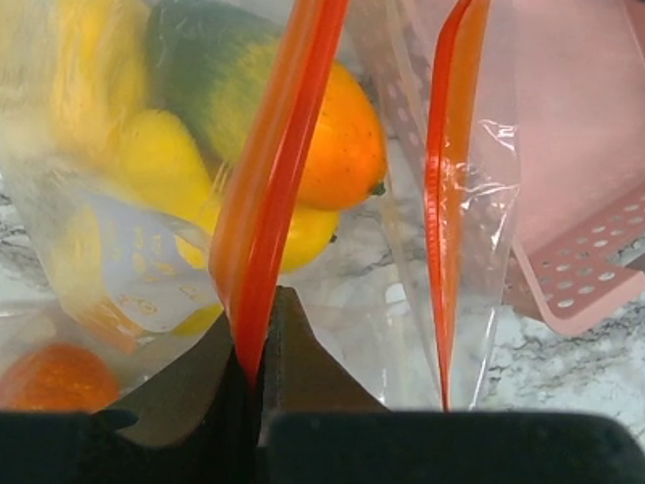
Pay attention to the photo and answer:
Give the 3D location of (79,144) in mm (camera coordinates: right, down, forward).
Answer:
(-94, -38, 240)

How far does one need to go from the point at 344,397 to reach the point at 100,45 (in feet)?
0.679

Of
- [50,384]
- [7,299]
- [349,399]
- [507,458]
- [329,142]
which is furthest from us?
[7,299]

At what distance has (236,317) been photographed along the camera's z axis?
0.356ft

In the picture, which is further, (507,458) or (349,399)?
(349,399)

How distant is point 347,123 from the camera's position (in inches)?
8.81

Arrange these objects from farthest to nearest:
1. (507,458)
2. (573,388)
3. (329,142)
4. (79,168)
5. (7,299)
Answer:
(573,388) > (7,299) > (79,168) > (329,142) > (507,458)

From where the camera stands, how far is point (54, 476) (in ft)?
0.102

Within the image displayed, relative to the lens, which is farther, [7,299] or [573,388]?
[573,388]

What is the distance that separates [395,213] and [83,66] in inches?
7.74

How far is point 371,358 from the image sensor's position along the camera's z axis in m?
0.378

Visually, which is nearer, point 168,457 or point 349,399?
point 168,457

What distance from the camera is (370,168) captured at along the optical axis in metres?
0.235

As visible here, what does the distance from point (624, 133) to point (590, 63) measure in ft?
0.170

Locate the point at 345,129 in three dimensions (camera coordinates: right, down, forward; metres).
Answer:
(0.008, -0.040, 0.224)

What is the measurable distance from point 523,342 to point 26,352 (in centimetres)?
29.5

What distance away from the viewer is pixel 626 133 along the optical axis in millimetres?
426

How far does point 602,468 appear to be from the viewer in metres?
0.033

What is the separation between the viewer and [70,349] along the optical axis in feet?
0.983

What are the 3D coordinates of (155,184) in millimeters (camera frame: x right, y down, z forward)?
(-63, -22, 236)

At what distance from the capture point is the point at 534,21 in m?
0.401

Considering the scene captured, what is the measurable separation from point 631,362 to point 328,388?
0.421 m
